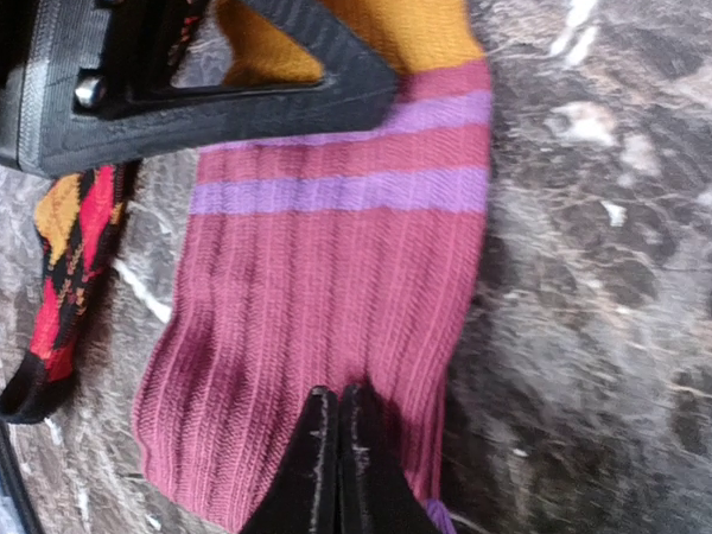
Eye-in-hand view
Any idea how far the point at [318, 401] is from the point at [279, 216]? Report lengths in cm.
4.9 centimeters
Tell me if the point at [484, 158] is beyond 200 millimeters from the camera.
no
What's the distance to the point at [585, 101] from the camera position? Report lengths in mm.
83 millimeters
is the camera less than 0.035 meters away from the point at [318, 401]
no
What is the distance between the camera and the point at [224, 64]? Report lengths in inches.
5.5 inches
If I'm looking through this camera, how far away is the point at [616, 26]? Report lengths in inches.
3.1 inches
